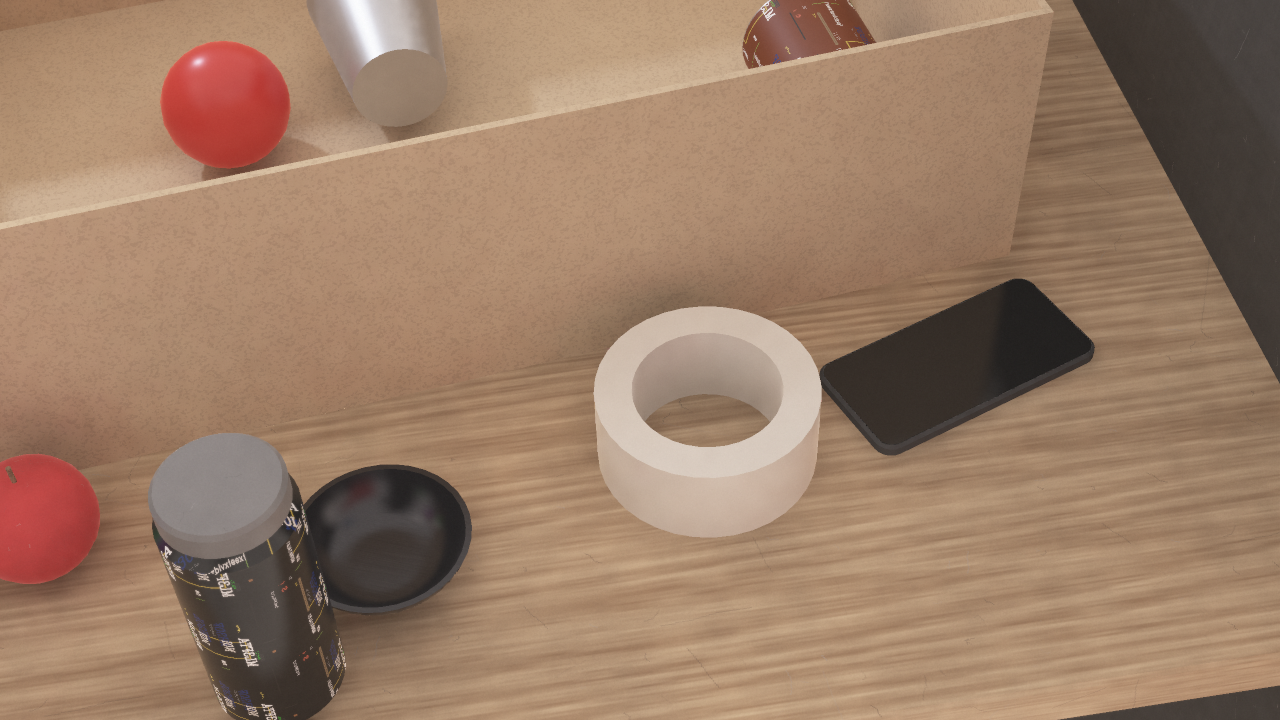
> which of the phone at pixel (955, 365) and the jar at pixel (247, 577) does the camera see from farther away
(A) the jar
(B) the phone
(B)
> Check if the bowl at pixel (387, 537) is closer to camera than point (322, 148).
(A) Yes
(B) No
(A)
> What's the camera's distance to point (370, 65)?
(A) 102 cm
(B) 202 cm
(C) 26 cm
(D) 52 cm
(A)
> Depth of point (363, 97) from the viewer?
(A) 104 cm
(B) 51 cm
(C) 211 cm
(A)
